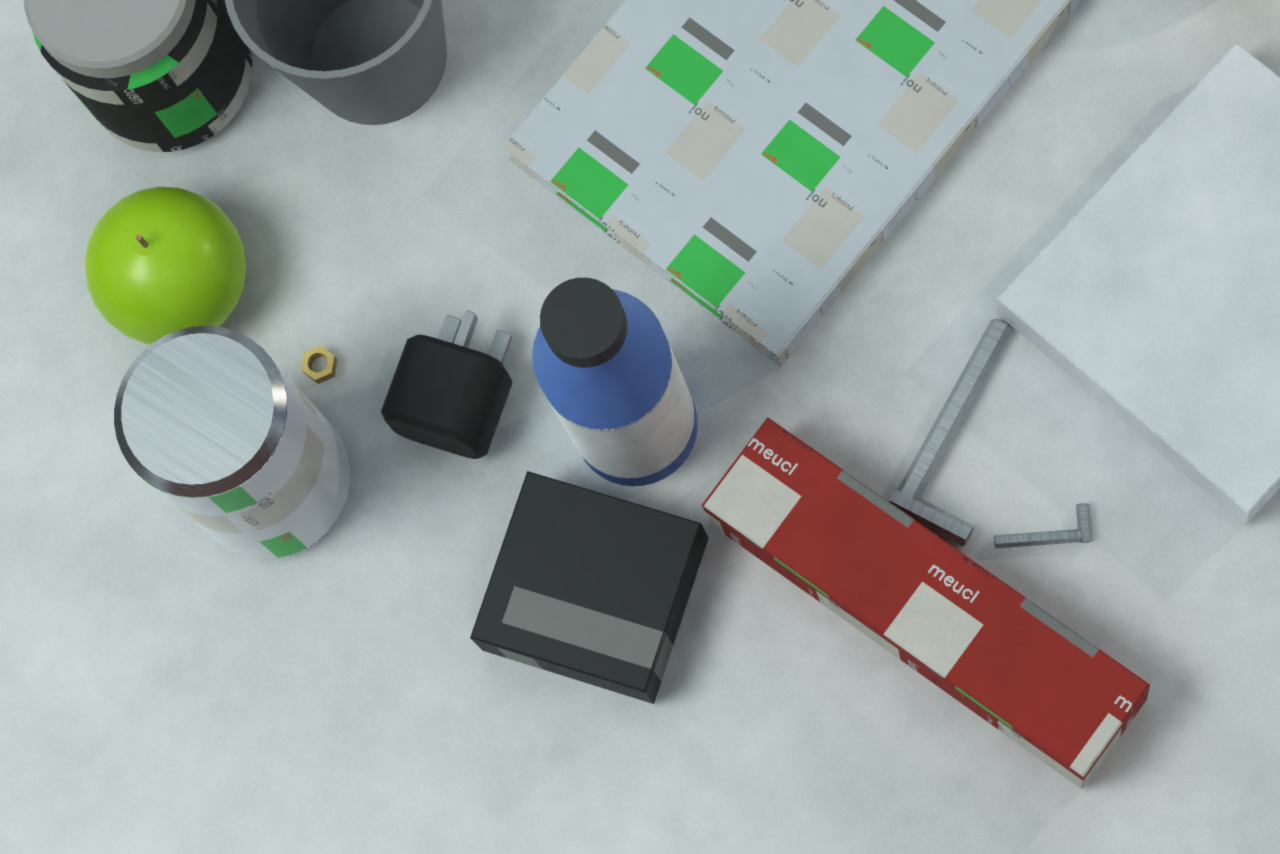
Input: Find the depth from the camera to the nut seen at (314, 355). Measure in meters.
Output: 1.29
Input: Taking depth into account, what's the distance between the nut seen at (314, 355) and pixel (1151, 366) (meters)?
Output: 0.34
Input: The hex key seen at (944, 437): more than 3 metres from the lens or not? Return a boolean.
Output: False
